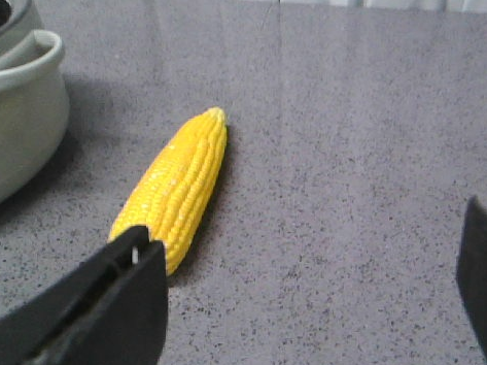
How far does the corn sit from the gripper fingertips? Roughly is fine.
0.24 m
